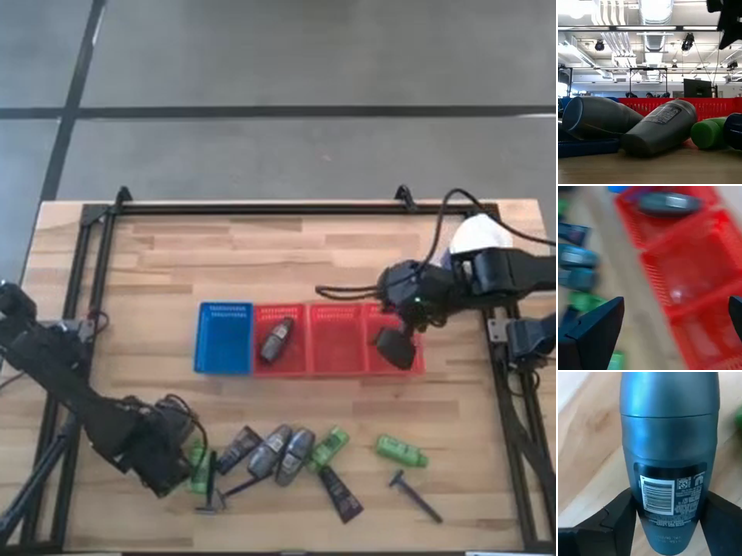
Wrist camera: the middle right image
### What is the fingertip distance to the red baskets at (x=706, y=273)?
19.6 cm

